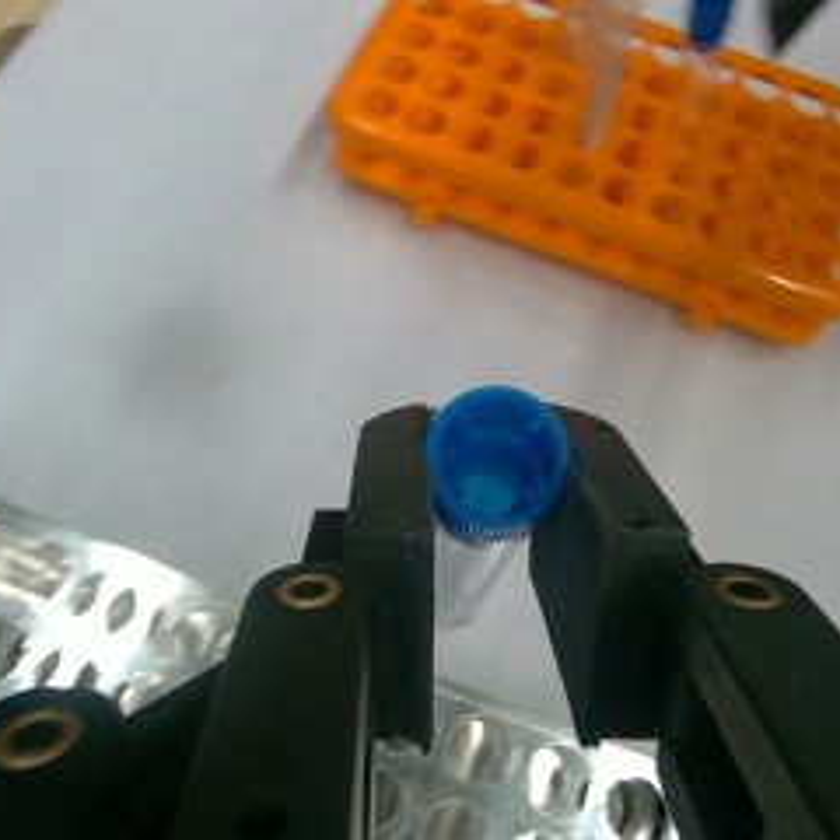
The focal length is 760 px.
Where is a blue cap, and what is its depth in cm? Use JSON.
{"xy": [498, 453], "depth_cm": 10.0}
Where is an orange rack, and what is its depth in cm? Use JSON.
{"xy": [715, 208], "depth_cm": 32.1}
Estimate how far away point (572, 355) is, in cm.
34.6
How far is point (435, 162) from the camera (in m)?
0.326
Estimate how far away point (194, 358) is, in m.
0.333
